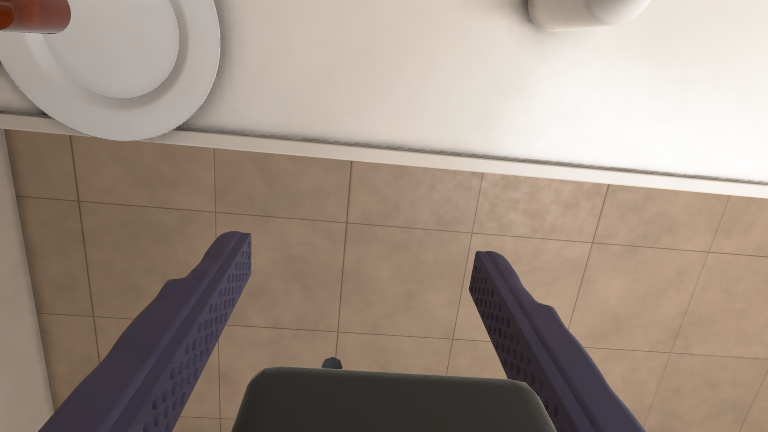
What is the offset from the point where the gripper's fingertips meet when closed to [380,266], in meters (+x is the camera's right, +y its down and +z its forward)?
(-0.005, 0.167, 1.490)

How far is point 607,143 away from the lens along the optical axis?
61.1 cm

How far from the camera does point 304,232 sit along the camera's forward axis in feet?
5.246

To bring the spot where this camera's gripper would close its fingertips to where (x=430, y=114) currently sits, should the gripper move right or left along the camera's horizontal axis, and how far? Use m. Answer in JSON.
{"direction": "right", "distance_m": 0.068}

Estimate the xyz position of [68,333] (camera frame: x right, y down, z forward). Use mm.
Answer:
(-1177, 438, 1695)

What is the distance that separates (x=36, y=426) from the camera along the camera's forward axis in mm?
1713

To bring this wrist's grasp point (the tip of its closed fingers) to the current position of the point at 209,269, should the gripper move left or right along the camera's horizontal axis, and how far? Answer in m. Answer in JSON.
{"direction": "left", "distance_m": 0.043}

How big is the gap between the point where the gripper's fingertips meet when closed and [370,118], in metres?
0.442

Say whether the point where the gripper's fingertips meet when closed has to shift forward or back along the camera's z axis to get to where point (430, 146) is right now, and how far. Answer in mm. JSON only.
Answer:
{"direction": "forward", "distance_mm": 434}

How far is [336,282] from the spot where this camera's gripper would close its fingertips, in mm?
1530

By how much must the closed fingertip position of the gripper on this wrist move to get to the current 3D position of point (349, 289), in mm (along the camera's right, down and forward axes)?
(-120, 255, 1516)

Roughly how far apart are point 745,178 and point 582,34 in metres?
0.322

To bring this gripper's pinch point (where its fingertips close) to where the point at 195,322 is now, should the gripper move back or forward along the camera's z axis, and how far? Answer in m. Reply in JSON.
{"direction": "back", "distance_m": 0.060}

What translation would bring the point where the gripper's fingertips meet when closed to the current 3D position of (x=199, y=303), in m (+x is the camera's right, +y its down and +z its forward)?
(-0.039, 0.005, -0.052)

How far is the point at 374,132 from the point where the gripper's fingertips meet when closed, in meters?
0.443

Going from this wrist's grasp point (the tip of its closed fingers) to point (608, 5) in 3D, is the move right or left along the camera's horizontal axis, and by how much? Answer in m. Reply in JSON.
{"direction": "right", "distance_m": 0.203}

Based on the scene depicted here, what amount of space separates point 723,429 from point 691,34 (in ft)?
7.081

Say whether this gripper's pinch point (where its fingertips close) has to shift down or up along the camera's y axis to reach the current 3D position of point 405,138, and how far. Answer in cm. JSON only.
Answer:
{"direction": "up", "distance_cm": 11.9}

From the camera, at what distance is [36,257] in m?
1.587

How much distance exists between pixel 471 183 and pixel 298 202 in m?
0.598
